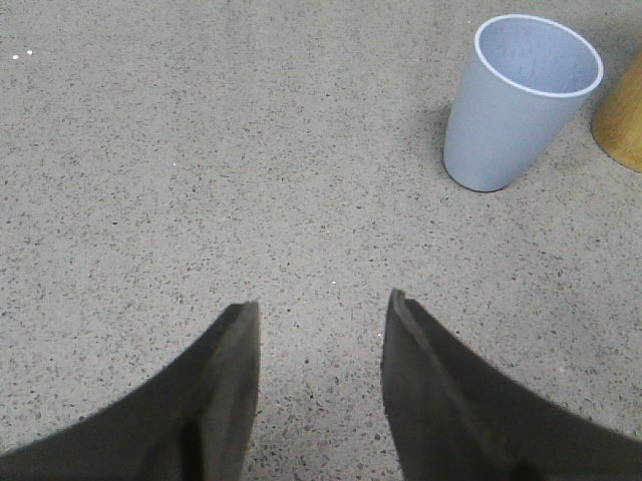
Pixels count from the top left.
Q1. Can you tell how far the cup at (623, 110) is from the camera?
(A) 688 millimetres
(B) 384 millimetres
(C) 215 millimetres
A1. (B)

Q2. Can you tell how far point (465, 103) is from the camera?
(A) 665 millimetres
(B) 152 millimetres
(C) 318 millimetres
(D) 72 millimetres
A2. (C)

Q3. Can you tell how far point (300, 341) is from the camera?
(A) 291 millimetres
(B) 624 millimetres
A3. (A)

Q4. Can you tell how far point (97, 396) is from the camera?
(A) 56 millimetres
(B) 263 millimetres
(C) 121 millimetres
A4. (B)

